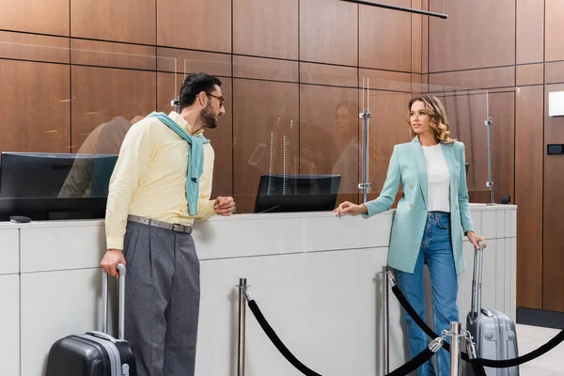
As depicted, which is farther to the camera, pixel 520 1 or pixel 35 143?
pixel 520 1

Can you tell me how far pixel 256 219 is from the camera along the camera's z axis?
3.68m

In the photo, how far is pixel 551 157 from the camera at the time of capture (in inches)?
277

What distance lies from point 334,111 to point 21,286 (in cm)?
231

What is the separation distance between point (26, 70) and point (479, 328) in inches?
105

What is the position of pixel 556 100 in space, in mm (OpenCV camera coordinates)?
(2536, -813, 6945)

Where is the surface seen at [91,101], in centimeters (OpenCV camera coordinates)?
(-96, -44, 378)

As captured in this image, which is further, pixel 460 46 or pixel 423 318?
pixel 460 46

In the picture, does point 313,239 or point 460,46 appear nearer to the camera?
point 313,239

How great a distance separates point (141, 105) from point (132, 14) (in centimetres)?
251

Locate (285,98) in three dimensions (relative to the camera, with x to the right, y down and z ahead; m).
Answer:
(0.02, -0.54, 4.50)

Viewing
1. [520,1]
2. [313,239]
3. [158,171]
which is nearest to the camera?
[158,171]

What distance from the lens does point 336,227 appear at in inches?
160

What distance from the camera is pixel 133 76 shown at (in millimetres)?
3873

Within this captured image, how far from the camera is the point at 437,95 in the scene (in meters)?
5.39

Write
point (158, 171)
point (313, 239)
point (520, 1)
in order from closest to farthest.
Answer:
point (158, 171)
point (313, 239)
point (520, 1)

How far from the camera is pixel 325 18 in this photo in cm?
746

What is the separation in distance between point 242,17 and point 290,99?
2610 mm

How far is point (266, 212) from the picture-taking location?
393 centimetres

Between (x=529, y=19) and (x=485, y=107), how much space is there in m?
2.18

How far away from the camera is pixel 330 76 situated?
15.1 ft

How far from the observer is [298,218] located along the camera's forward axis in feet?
12.7

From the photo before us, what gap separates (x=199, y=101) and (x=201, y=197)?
42 cm
